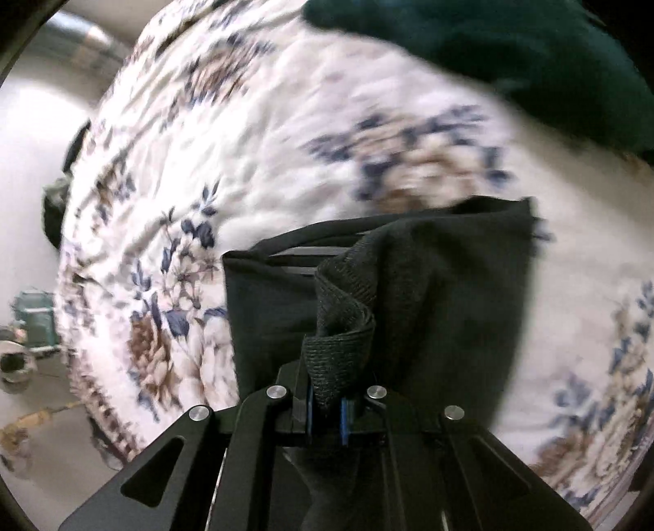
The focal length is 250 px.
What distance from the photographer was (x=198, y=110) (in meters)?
0.190

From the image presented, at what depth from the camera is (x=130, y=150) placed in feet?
0.762

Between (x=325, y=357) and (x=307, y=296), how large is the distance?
0.068 meters

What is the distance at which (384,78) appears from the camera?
132 millimetres

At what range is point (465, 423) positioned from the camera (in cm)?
6.0

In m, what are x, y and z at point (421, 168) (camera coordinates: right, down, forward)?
(0.055, -0.065, 0.130)

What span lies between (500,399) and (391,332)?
3.45 inches

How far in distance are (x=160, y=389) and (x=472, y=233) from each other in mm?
293

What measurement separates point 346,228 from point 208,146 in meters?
0.152

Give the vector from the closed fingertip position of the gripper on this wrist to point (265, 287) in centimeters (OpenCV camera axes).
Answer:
(-3.9, -3.0, 2.2)

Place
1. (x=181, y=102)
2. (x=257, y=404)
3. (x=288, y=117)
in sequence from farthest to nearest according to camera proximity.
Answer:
(x=181, y=102) > (x=288, y=117) > (x=257, y=404)

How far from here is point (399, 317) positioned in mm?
120

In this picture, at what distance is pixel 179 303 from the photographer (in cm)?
18.5

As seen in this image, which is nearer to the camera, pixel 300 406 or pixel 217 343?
pixel 300 406

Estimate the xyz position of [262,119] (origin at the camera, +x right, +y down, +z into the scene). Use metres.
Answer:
(-0.052, -0.127, 0.165)

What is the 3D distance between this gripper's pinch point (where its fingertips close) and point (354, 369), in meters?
0.050

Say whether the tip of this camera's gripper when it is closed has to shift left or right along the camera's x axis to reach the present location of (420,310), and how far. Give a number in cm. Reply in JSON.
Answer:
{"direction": "right", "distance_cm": 4.6}

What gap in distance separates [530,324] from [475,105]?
0.142 metres

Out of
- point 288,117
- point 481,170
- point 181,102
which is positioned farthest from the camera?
point 181,102

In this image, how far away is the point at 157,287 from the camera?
0.640 ft

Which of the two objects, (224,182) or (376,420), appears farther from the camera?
(224,182)

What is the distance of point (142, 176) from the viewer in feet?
0.707

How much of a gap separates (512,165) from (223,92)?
25.3cm

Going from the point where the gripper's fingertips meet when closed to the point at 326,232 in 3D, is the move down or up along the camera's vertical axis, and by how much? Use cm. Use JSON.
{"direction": "up", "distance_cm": 6.3}

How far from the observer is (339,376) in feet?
0.260

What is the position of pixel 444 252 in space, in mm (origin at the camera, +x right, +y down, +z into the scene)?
(60, -13, 120)
